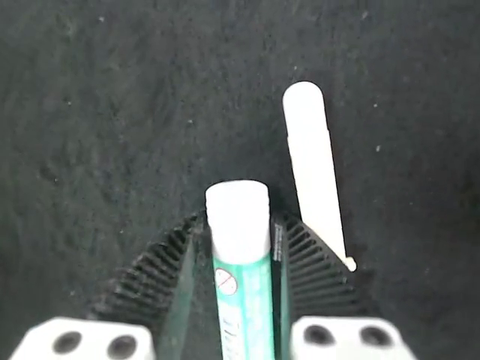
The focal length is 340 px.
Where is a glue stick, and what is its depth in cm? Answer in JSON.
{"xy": [247, 232], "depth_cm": 11.4}
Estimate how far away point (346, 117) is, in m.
0.119
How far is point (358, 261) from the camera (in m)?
0.137
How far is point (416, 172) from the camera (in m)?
0.123
